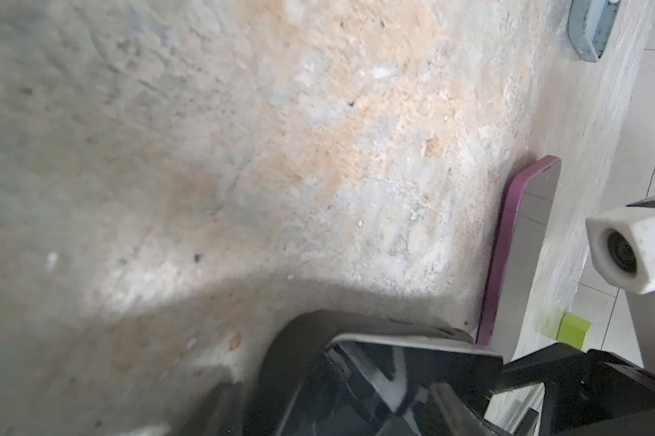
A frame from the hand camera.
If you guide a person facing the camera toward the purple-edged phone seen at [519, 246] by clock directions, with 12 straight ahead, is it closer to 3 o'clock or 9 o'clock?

9 o'clock

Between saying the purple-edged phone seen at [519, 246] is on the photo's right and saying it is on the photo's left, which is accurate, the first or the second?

the first

